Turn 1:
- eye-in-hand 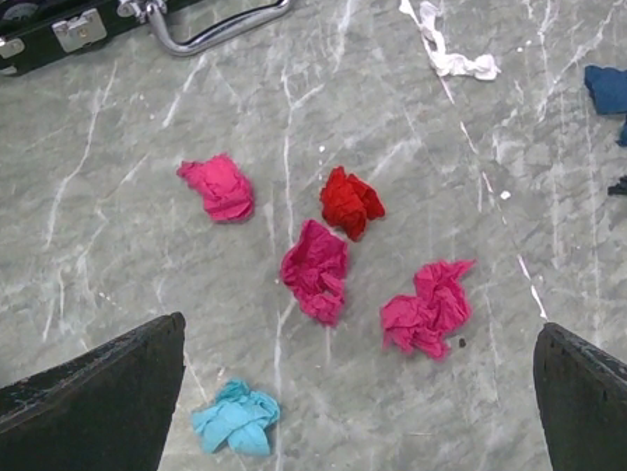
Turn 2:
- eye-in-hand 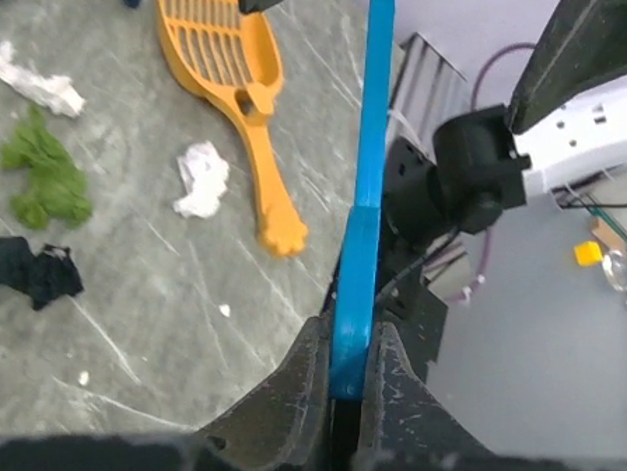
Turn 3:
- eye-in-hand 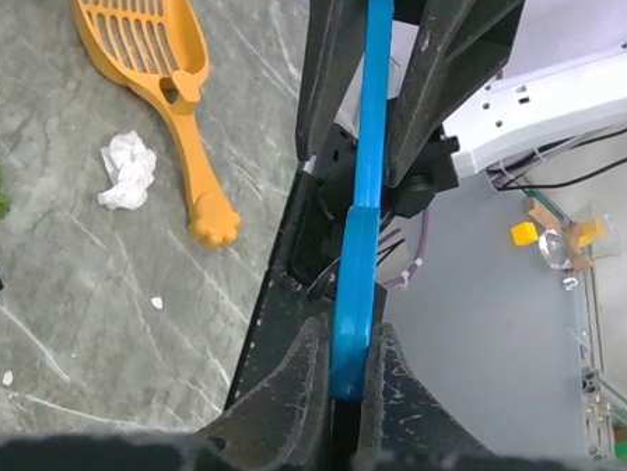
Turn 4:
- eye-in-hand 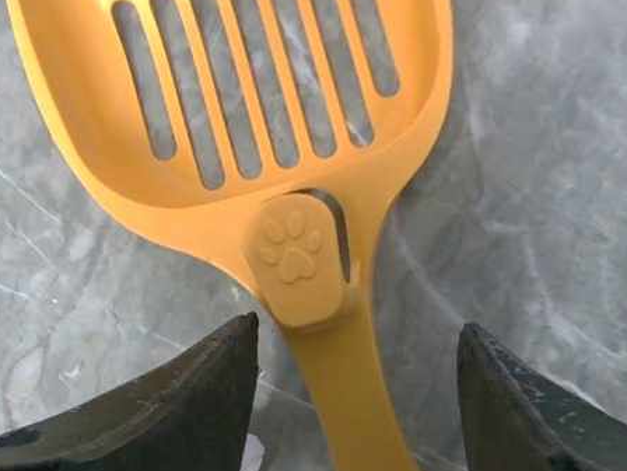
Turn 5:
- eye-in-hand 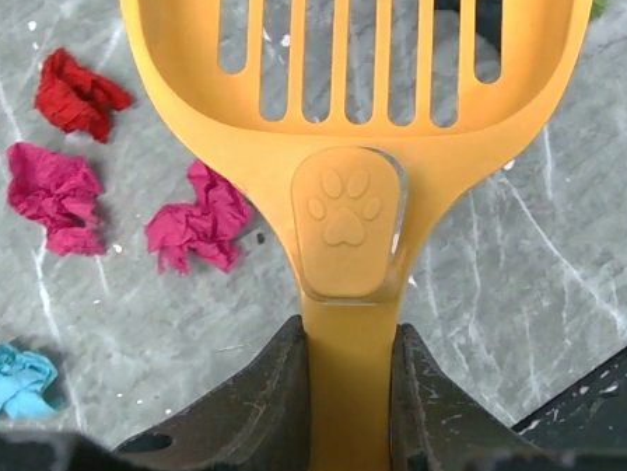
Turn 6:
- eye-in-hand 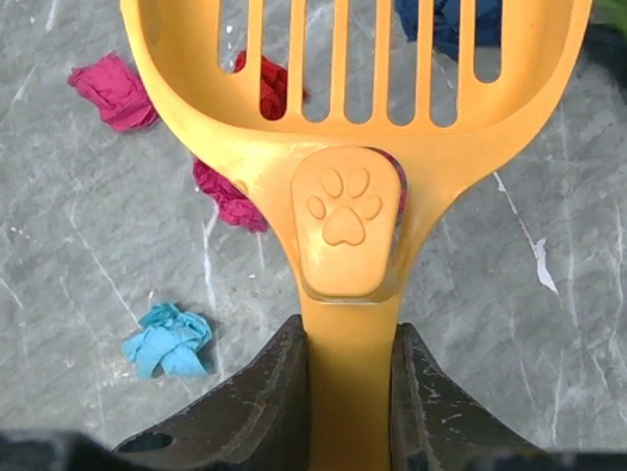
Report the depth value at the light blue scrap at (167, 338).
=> approx. 0.314m
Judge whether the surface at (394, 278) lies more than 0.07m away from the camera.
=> yes
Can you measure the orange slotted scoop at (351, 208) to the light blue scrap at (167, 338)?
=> approx. 0.224m
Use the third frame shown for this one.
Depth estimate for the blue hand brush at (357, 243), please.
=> approx. 0.134m
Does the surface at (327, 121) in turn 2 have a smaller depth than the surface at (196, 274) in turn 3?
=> no
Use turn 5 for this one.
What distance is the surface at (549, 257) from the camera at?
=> approx. 0.346m
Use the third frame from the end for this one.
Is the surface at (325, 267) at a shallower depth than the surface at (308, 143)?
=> yes
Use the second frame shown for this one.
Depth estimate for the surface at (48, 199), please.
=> approx. 0.379m
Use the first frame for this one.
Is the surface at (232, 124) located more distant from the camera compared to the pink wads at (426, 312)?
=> yes
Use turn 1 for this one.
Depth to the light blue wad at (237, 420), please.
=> approx. 0.326m
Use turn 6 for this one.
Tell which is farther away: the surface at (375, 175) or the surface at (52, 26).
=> the surface at (52, 26)
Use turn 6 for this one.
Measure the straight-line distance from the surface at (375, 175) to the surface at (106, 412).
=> approx. 0.273m
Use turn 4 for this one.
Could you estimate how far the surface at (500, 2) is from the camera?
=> approx. 0.174m
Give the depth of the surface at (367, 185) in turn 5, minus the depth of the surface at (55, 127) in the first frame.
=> -0.289m
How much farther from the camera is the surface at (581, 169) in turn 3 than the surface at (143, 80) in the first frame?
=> 0.475m
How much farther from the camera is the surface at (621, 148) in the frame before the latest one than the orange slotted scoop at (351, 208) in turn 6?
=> 0.237m
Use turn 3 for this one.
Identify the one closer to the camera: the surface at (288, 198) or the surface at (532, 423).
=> the surface at (288, 198)
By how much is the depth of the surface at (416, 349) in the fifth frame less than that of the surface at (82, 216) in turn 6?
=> 0.232m
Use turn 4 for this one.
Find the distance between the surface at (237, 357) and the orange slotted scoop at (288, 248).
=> approx. 0.025m
